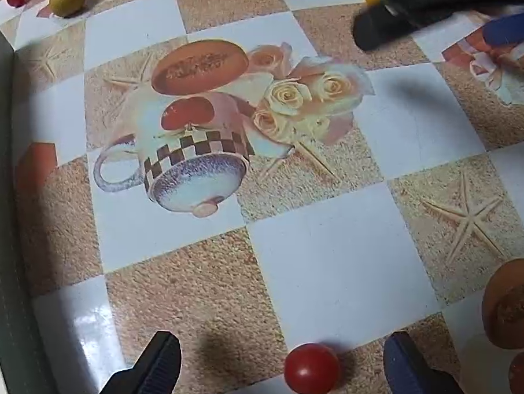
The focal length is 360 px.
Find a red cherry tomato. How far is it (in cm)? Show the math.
Location: (312, 366)
Edge pixels: (284, 369), (340, 369)
Apparent span = 340 - 284 = 56 px
Physical span ≈ 1.9 cm
Distance from the camera = focal length · physical span / apparent span = 360 · 1.9 / 56 = 12.2 cm
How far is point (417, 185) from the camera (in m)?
0.15
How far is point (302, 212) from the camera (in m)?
0.15
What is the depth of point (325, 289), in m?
0.14
